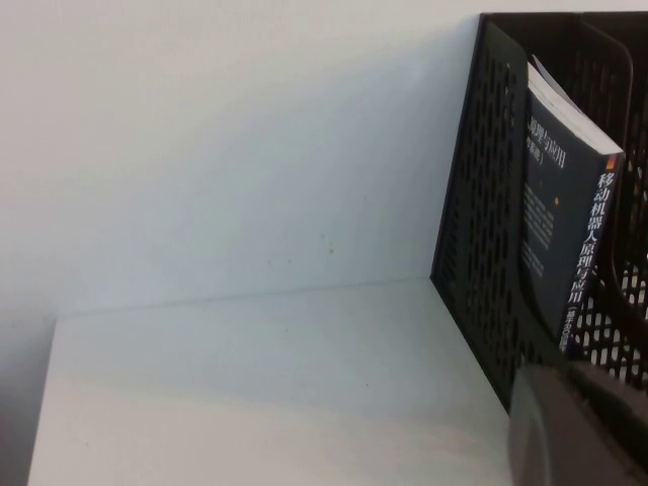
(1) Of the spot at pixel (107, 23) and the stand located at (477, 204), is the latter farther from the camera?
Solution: yes
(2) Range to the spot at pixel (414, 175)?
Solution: The camera is 59.5 cm from the spot at pixel (414, 175).
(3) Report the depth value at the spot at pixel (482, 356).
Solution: The spot at pixel (482, 356) sits about 56.5 cm away.
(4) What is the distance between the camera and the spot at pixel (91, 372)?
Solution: Roughly 54.9 cm from the viewpoint.
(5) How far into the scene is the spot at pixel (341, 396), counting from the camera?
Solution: Roughly 53.8 cm from the viewpoint.
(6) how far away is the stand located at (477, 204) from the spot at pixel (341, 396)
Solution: I'd say 20.9 cm.
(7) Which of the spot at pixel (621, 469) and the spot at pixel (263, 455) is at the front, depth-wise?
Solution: The spot at pixel (621, 469).
